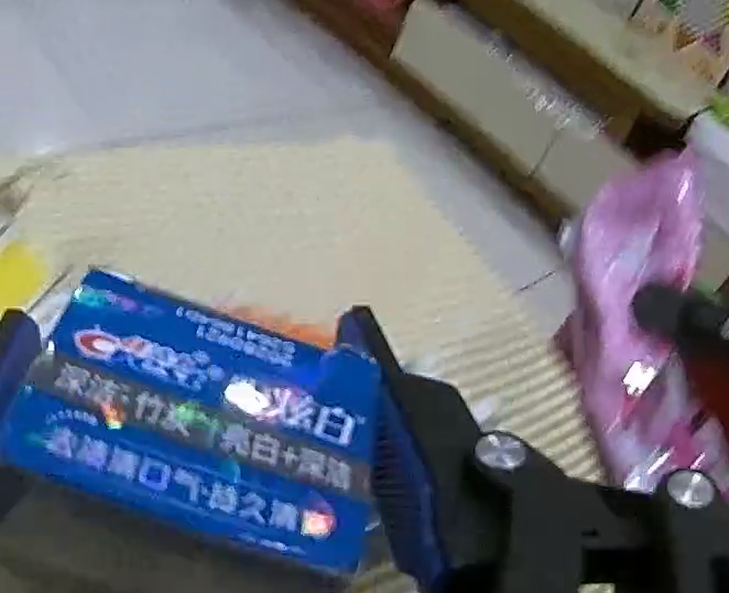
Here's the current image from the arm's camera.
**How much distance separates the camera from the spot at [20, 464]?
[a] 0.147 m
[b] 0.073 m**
[b]

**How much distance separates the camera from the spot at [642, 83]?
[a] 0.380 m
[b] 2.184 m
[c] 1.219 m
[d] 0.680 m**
[c]

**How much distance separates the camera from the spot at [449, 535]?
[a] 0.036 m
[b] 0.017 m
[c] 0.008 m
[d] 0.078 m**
[d]

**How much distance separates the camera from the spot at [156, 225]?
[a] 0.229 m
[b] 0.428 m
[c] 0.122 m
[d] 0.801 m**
[b]

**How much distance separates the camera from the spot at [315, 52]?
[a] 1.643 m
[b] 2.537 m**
[a]

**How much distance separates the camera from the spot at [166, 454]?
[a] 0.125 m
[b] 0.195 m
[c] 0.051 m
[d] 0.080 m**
[d]

